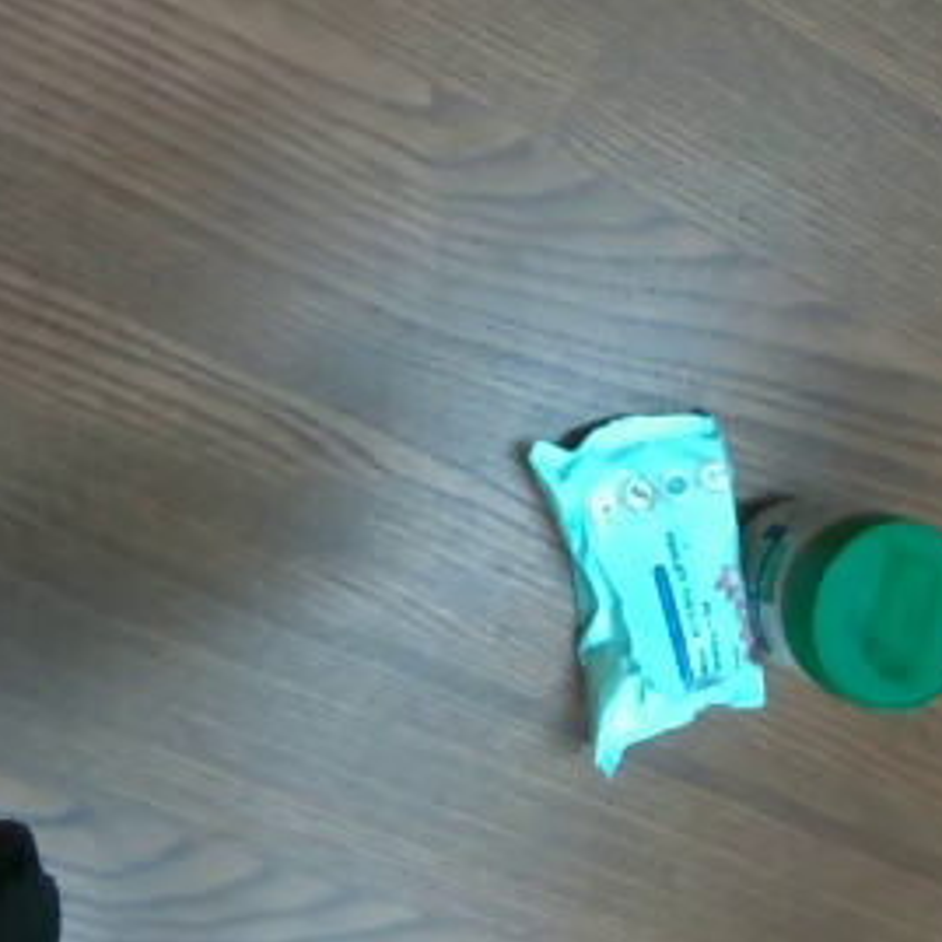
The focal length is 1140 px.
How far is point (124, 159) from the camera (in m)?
0.389
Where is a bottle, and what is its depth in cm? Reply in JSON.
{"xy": [866, 593], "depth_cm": 38.1}
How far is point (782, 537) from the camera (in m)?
0.422
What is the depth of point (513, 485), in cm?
43.2
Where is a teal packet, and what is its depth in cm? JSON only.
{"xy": [642, 481], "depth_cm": 42.3}
